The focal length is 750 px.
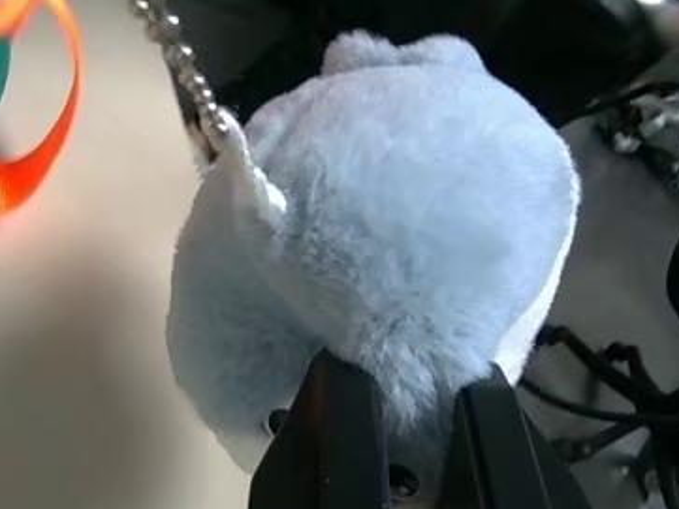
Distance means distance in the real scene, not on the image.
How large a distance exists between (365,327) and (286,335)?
0.055 ft

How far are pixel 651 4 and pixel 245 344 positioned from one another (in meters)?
0.259

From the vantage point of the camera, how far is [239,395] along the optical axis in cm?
12.9

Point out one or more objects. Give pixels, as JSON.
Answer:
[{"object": "bead chain", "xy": [153, 15]}]

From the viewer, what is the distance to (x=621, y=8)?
0.303m

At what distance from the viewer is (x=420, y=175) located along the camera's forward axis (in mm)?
114

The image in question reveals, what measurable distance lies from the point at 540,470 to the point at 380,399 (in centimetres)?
2.4

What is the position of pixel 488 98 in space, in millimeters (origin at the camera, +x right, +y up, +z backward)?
(24, 25, -123)

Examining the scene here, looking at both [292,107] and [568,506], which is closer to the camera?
[568,506]

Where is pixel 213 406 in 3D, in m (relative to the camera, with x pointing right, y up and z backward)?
(-0.023, -0.028, -0.133)

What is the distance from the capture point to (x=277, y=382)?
0.412ft

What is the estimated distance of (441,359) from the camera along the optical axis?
0.362 feet

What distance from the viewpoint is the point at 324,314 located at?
0.375 ft

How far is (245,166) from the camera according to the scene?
11.7 cm

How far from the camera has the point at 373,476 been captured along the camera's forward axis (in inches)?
3.52
